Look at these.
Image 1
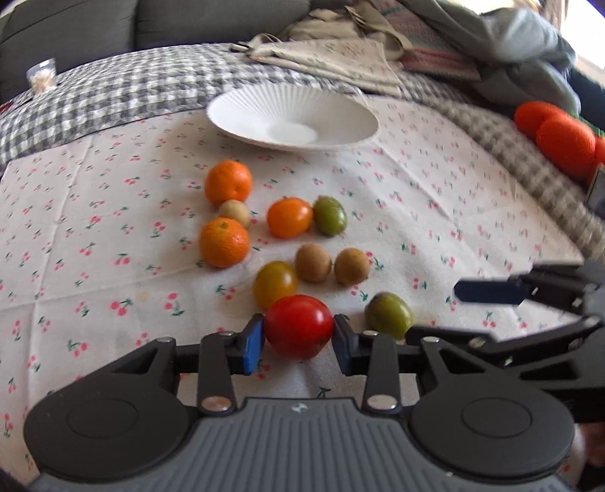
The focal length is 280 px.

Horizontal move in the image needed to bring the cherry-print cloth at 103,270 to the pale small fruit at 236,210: right.
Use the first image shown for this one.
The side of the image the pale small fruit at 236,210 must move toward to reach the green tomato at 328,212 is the right.
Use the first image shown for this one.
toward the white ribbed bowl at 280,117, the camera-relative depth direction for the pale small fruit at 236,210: farther
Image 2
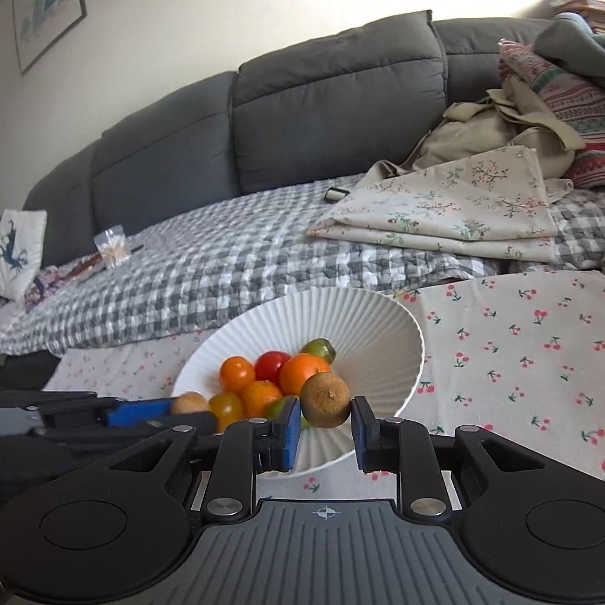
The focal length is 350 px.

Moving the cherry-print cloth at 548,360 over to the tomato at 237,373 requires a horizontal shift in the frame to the left.
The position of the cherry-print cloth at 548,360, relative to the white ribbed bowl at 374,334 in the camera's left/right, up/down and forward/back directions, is 5.4 inches right, 0.8 inches down and 2.3 inches back.
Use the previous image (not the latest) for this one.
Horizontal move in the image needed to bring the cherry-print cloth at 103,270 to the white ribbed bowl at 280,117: right.
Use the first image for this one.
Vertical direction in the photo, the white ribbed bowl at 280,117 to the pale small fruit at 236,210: down.
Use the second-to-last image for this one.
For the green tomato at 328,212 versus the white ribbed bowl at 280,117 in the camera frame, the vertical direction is down.
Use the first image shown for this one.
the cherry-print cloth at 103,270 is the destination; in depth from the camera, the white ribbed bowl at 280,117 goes closer
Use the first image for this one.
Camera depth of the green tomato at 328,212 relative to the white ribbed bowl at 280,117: closer.
